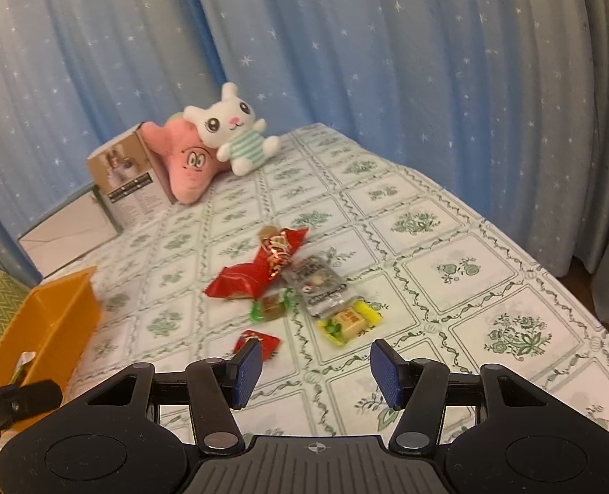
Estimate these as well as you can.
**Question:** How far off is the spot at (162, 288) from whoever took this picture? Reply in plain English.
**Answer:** Somewhere near 16.1 inches.

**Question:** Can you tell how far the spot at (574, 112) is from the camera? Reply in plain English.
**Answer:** I'd say 26.1 inches.

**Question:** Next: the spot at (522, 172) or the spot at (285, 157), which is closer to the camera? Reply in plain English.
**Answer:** The closer one is the spot at (285, 157).

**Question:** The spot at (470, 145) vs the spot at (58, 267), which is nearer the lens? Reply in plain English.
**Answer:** The spot at (58, 267) is in front.

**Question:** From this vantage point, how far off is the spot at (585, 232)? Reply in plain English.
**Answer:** The depth is 36.0 inches.

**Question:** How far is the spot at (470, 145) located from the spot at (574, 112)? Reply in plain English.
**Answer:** Around 14.8 inches.

